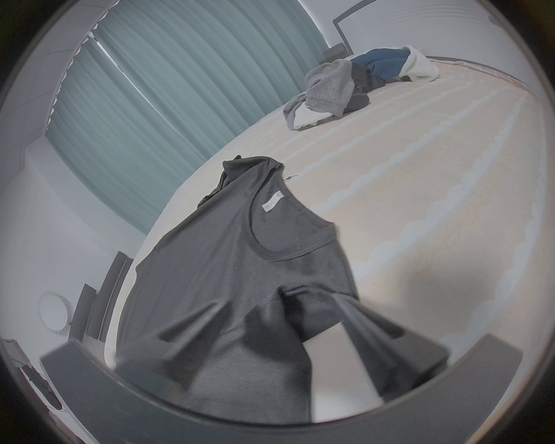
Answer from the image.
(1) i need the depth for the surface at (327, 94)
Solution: roughly 23.7 cm
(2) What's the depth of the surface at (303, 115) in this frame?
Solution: roughly 30.5 cm
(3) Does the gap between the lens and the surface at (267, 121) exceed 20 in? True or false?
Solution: true
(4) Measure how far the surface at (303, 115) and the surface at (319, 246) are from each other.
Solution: roughly 32.7 cm
